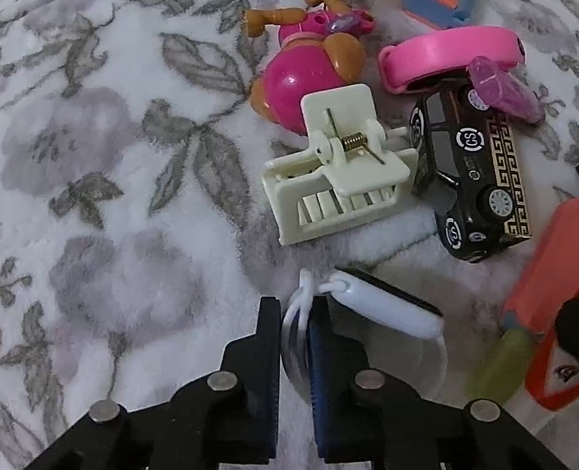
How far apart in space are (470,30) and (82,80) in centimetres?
18.1

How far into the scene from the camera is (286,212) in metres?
0.123

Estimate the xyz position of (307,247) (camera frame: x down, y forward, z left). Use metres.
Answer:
(0.005, 0.143, -0.007)

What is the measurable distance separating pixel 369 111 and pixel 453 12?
0.113 m

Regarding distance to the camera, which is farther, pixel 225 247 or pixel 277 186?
pixel 225 247

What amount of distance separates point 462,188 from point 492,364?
6.9cm

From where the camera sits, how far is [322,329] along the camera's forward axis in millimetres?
104

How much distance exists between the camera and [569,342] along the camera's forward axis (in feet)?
0.293

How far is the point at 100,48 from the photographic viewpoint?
0.542ft

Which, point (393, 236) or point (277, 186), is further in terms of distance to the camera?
point (393, 236)

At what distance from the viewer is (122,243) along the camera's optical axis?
140 millimetres

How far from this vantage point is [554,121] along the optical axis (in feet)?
0.543

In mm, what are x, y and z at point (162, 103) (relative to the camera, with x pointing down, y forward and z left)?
(-59, 157, 58)

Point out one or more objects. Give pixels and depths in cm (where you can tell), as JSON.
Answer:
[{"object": "pink band", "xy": [449, 54]}, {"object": "black toy car", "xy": [474, 177], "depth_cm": 12.1}, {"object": "floral plush blanket", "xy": [45, 134], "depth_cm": 15.1}, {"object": "cream clip", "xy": [342, 171], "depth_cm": 10.6}]

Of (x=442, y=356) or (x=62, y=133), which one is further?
(x=62, y=133)

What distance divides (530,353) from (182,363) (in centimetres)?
13.2

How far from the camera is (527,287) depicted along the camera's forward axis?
0.127 meters

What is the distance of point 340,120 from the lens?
0.110 meters
